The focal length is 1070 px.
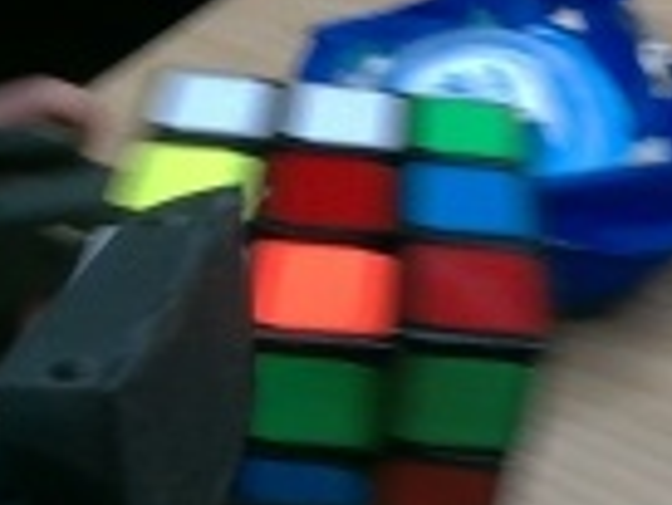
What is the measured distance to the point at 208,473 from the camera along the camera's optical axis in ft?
0.288

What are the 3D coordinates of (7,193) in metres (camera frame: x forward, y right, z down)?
(0.195, -0.056, -0.011)

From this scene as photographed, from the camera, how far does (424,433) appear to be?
5.42 inches

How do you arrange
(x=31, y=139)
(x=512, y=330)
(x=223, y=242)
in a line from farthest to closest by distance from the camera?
(x=31, y=139) > (x=512, y=330) > (x=223, y=242)

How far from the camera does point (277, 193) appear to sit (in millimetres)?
146

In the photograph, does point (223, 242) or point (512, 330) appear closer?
point (223, 242)

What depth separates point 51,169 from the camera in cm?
20.8

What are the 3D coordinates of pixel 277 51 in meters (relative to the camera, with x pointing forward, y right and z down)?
(0.517, -0.027, -0.097)

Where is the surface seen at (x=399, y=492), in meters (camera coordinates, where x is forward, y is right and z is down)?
(0.142, 0.009, 0.031)

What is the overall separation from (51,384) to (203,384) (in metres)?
0.017

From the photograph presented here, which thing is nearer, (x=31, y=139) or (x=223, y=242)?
(x=223, y=242)

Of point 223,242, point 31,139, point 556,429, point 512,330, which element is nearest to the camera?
point 223,242

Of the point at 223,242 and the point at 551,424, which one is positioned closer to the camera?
the point at 223,242

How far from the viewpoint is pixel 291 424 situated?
137mm

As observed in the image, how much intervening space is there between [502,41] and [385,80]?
0.045m

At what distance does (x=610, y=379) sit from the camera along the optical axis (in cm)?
28.7

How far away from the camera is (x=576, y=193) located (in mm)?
280

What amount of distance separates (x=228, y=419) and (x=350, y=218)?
5.7 centimetres

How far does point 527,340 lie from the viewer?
132 millimetres

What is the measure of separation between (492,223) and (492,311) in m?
0.015

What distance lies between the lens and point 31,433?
0.070m

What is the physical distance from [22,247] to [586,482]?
0.149m
